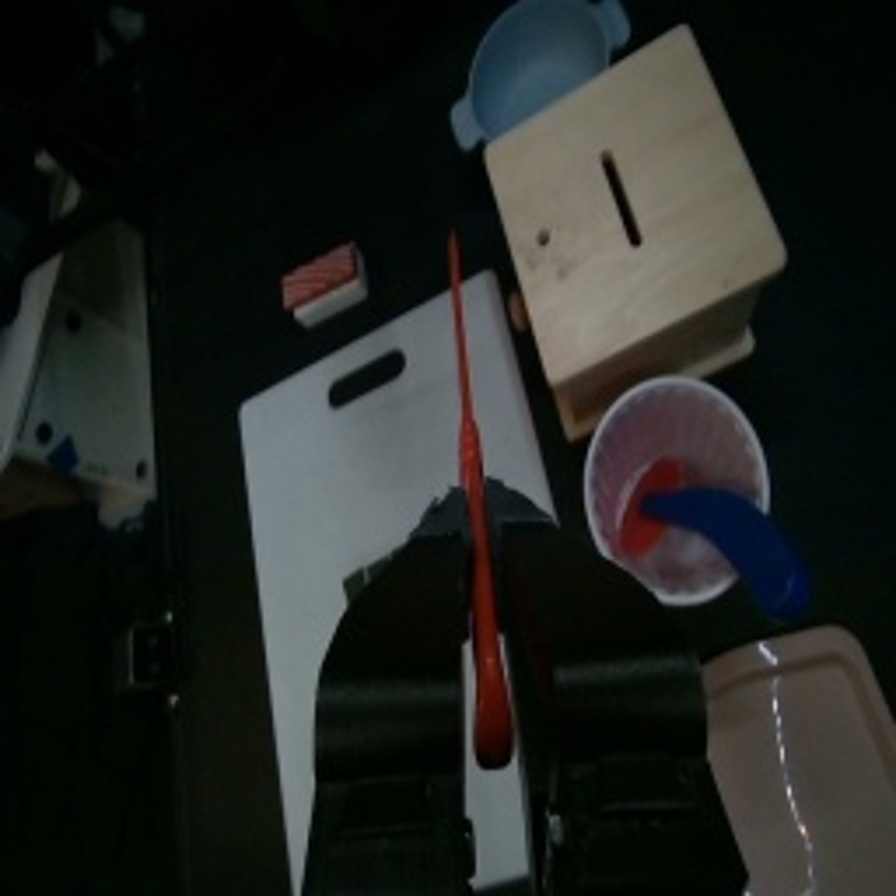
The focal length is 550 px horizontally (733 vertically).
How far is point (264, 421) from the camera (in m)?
0.533
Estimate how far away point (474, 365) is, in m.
0.483
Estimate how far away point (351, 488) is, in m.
0.490
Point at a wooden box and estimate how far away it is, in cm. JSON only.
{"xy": [642, 236], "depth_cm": 37.2}
